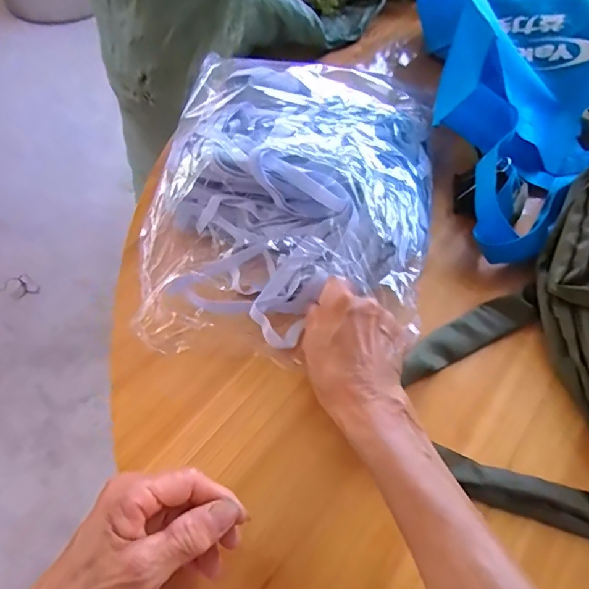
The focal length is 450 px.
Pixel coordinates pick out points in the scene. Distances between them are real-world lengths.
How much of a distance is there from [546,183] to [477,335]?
8.63 inches

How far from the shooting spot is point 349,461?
1.071 ft

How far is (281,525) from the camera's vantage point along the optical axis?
0.306 meters

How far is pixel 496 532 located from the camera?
0.310 m

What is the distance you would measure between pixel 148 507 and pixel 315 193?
0.843ft

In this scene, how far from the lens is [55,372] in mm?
1150

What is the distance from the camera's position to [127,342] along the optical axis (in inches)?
14.36

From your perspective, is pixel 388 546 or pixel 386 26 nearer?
pixel 388 546

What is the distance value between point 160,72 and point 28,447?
0.893 metres

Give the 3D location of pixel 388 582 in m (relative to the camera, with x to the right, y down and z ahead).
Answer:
(0.061, 0.187, 0.290)

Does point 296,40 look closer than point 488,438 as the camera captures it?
No

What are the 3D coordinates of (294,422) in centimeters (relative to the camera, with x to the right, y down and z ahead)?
(0.0, 9.8, 34.2)

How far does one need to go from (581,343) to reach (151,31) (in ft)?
2.010

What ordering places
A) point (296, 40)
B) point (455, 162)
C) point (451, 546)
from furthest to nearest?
point (296, 40), point (455, 162), point (451, 546)

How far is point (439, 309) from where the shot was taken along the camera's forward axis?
1.326ft

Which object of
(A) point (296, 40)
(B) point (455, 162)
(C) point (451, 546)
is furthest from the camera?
(A) point (296, 40)

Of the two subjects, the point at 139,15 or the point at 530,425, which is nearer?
the point at 530,425

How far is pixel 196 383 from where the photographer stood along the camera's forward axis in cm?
35.8

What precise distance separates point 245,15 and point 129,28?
16.9 cm

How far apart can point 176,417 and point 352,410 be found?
145 mm

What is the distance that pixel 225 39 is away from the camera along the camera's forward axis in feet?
1.882

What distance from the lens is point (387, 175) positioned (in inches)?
15.05

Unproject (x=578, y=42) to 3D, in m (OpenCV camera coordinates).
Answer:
(0.327, -0.289, 0.516)
